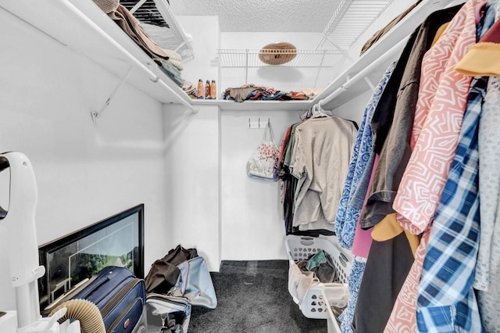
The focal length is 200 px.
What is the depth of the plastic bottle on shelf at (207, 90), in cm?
188.3
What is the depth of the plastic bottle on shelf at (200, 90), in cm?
186.7
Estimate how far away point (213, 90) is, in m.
1.864
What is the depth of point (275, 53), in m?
1.811
